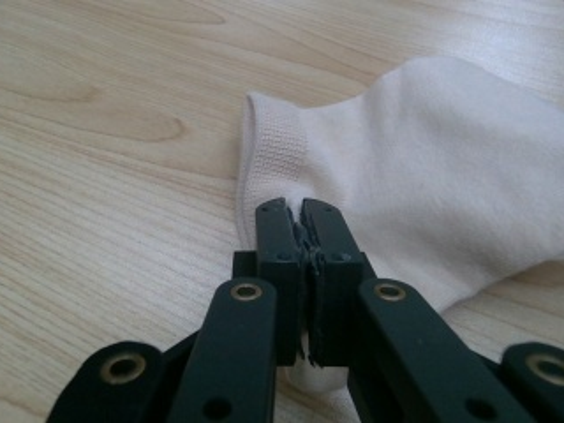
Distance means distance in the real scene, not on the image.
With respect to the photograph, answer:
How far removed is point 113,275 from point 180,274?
0.066 feet

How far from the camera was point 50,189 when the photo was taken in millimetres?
127

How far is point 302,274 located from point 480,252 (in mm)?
42

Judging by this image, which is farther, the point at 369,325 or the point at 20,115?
the point at 20,115

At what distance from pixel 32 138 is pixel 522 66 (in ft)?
0.642

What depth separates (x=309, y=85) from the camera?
15.3 cm

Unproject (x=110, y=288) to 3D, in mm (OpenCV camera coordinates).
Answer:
(-51, 23, 111)

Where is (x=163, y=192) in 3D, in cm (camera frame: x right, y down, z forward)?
(-4.0, -0.6, 12.7)

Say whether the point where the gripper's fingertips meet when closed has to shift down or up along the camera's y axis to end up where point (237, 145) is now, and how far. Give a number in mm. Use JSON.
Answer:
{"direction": "up", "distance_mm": 30}

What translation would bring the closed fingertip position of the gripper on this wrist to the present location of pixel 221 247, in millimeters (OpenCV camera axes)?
(-22, 5, 5)

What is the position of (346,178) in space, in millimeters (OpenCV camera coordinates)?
(17, -9, 101)

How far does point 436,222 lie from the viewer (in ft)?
0.301

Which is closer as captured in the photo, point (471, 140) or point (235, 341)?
point (235, 341)

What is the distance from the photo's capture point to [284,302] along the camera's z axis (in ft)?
0.248

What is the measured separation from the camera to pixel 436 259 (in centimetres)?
9.3

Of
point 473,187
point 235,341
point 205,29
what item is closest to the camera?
point 235,341

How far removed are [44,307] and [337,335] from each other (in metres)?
0.086

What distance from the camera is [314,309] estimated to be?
78mm

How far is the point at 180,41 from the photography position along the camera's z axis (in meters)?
0.164

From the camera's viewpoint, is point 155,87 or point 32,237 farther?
point 155,87

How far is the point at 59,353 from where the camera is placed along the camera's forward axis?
0.102 m

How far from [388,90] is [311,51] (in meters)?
0.058

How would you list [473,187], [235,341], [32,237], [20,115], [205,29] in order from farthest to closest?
[205,29] > [20,115] > [32,237] > [473,187] > [235,341]

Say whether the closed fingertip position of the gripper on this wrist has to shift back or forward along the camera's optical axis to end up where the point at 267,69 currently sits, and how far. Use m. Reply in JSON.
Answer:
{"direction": "forward", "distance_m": 0.044}

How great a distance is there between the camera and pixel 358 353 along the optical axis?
0.073 meters

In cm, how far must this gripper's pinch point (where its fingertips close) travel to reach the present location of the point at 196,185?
3.9

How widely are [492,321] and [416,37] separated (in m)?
0.121
